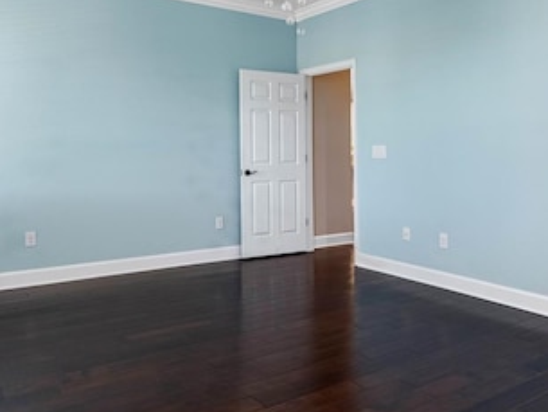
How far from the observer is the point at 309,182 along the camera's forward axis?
6.12m

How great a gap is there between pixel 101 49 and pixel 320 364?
350 cm

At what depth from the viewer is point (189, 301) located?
14.0 feet

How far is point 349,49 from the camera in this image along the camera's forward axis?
5333 millimetres

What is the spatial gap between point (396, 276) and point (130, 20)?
349 centimetres

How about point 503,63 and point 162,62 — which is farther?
point 162,62

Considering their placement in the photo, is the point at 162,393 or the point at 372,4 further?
the point at 372,4

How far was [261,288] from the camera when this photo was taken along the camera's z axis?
4.63 meters

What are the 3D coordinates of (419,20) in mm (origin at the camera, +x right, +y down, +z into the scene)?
(1300, -1658, 4556)

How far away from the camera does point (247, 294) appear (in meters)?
4.47

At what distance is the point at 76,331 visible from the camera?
3609 mm

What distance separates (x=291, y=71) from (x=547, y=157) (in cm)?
318

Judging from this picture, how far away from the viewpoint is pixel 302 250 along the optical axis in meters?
6.20

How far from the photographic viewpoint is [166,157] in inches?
209

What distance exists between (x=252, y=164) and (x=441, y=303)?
2503mm

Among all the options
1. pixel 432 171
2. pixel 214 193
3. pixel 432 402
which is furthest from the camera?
pixel 214 193

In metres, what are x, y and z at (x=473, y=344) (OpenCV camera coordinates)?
(1.20, 0.82, 3.28)

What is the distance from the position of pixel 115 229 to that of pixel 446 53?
3.39 meters

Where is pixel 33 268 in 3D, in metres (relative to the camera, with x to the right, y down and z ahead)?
(-2.08, 0.52, 4.73)

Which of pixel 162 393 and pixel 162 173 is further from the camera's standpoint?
pixel 162 173

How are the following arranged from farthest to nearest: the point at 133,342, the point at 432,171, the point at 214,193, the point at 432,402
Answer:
the point at 214,193, the point at 432,171, the point at 133,342, the point at 432,402

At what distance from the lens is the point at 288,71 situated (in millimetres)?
6040

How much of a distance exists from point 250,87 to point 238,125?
43cm
